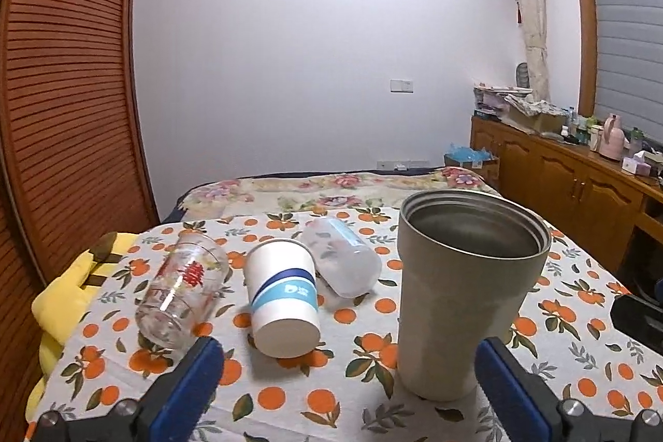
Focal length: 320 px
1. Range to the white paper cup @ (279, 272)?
250 millimetres
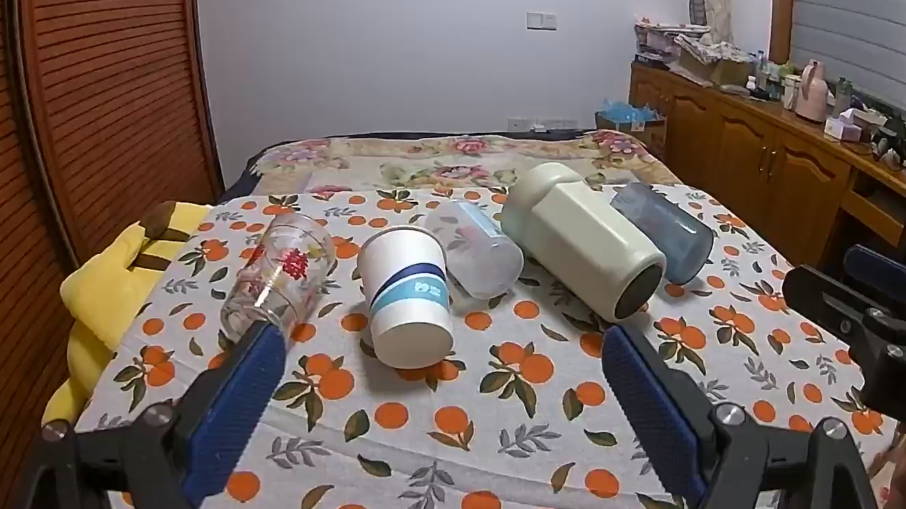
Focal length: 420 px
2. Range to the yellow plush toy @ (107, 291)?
409 millimetres
